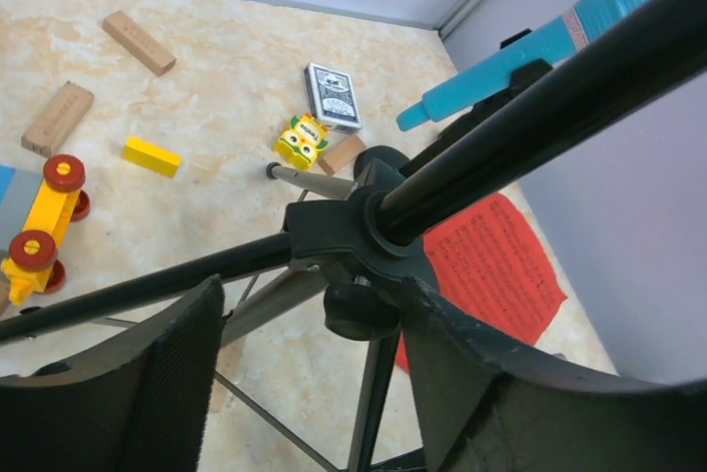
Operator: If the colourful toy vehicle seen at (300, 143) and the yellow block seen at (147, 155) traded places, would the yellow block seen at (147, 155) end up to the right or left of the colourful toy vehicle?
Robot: right
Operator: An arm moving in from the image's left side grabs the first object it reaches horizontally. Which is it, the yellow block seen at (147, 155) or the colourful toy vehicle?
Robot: the yellow block
